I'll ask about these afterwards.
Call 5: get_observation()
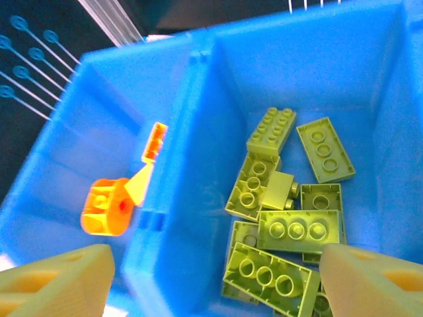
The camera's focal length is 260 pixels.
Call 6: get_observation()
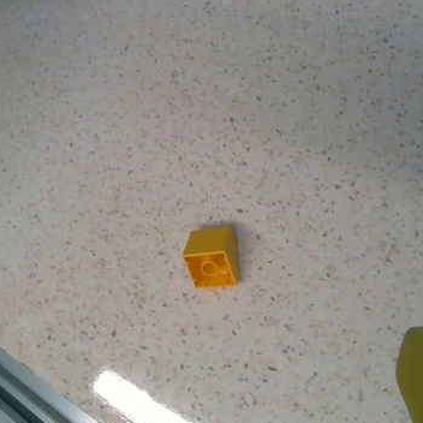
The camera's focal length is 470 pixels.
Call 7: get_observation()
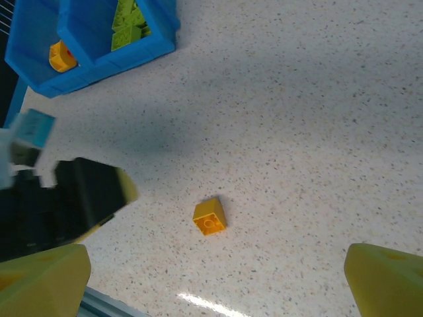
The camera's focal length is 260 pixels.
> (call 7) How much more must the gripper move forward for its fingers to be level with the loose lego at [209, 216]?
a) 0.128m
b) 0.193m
b)
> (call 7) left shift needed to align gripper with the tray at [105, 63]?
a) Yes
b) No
a)
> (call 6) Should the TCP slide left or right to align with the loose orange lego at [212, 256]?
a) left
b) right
b)
